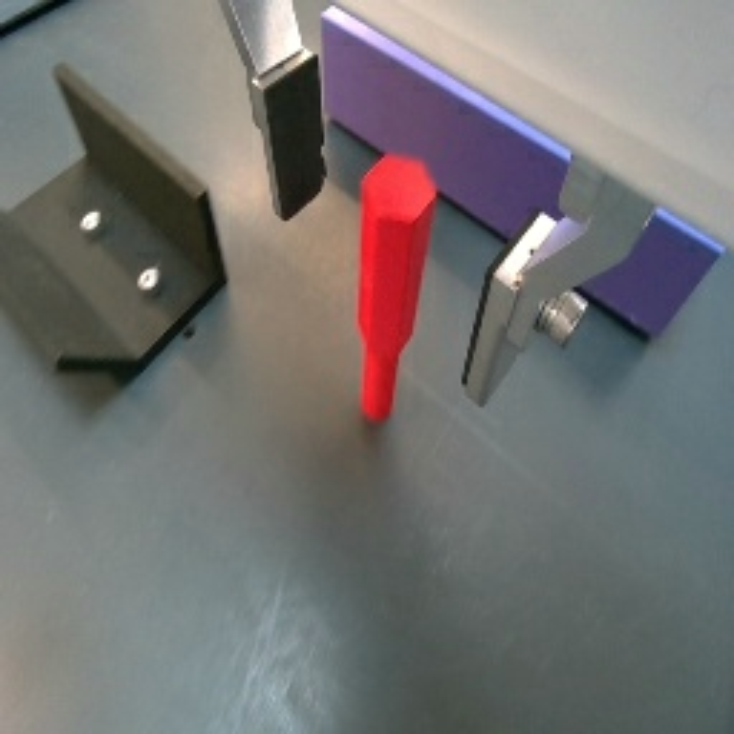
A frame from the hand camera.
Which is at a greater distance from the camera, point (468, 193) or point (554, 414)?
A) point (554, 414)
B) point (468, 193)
B
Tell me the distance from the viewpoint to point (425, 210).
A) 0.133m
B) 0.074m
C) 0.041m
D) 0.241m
A
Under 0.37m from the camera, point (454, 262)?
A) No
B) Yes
B
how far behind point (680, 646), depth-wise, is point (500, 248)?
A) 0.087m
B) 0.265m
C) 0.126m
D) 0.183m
A
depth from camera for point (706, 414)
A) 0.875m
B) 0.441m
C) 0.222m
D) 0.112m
C
